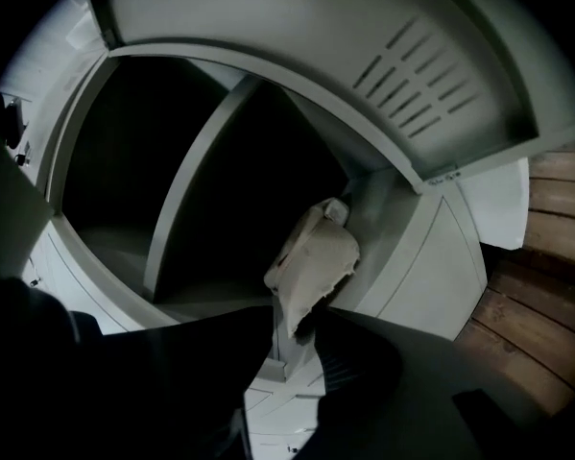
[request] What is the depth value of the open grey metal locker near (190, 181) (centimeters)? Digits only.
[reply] 13.1
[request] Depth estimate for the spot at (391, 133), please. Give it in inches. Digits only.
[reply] 3.5
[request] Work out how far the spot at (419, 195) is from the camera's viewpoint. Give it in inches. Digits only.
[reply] 3.9
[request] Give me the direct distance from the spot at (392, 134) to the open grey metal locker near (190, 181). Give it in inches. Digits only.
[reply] 7.5
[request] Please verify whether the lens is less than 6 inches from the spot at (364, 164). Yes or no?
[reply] No.
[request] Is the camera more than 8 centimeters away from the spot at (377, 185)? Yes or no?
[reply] Yes.
